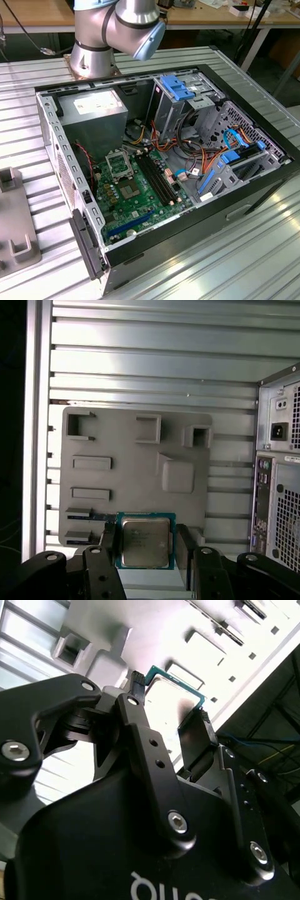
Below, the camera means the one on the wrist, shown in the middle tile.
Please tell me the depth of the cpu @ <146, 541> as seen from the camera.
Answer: 0.153 metres
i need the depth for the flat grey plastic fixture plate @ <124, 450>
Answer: 0.361 metres
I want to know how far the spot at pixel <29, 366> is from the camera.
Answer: 0.354 metres
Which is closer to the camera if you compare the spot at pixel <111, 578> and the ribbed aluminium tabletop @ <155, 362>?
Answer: the spot at pixel <111, 578>
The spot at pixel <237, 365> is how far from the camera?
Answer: 0.372 metres
